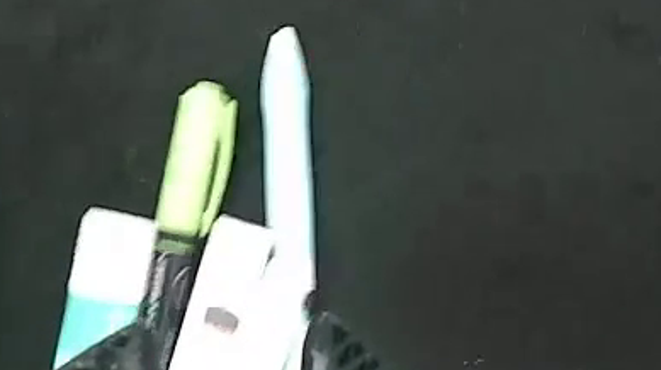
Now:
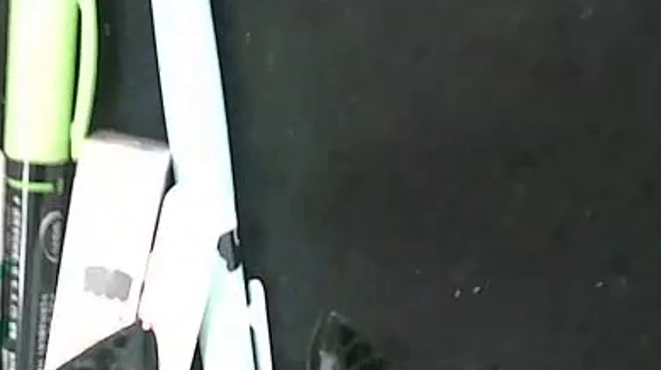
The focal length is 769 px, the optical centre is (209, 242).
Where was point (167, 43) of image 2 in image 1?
[276, 162]
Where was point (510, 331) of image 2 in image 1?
out of view
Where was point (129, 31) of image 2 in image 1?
[249, 155]
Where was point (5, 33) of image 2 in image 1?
[166, 149]
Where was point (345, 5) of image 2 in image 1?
[393, 151]
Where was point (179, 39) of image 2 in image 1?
[285, 160]
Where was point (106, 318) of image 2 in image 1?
[216, 346]
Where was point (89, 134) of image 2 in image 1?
[217, 218]
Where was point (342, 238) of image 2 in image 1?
[385, 311]
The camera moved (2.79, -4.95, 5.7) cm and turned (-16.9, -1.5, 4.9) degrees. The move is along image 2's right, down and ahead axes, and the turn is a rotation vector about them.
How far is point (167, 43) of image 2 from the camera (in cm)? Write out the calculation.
In image 1: (276, 162)
Lens distortion: small
Without the rotation = (276, 162) rotated by (16.9, 1.5, -4.9) degrees = (285, -89)
Parallax in y = -89 - 43 = -132 px
Pixels from centre = -89 - 242 = -331 px
Depth = (focal length · move down - pixels from centre · move ahead) / parallax = (769 · (-4.95) - (-331) · 5.7) / (-132) = (-3806.55 - (-1886.7)) / (-132) = -1919.85 / (-132) = 14.5 cm
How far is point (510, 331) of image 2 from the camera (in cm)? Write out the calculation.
In image 1: out of view, so can't triangulate
Depth ≈ 16.7 cm
